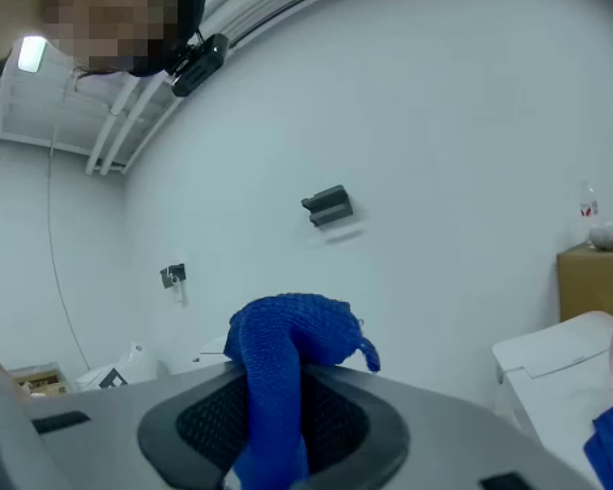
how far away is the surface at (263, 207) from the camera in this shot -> 0.965m.
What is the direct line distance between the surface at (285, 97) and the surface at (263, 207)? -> 0.642m.
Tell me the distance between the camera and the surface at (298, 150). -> 0.911m.
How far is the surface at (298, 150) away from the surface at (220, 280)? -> 0.810m.
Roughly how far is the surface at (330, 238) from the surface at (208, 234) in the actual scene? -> 0.751m.
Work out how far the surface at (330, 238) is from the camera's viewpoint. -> 0.820m.
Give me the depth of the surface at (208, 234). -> 1.113m.
